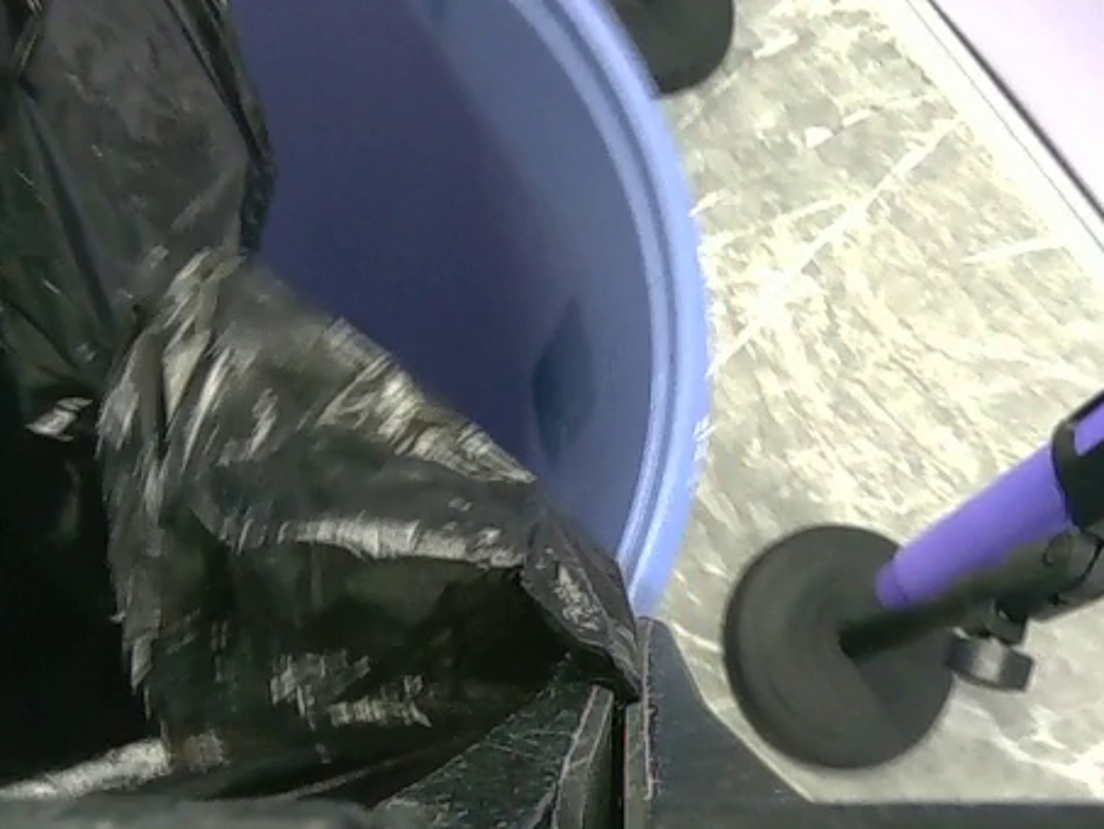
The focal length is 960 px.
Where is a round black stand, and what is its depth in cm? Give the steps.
Pixel: (834, 710)
Opposite edges: (767, 549), (900, 754)
Span in pixels = sqrt((900 - 767)^2 + (754 - 549)^2) = 244 px
True span ≈ 11.2 cm
Depth = focal length * true span / span in pixels = 960 * 11.2 / 244 = 44.1 cm
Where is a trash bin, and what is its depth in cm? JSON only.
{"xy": [483, 201], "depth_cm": 24.4}
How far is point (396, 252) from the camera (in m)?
0.29
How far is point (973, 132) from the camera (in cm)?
55.8
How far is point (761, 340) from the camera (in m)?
0.49
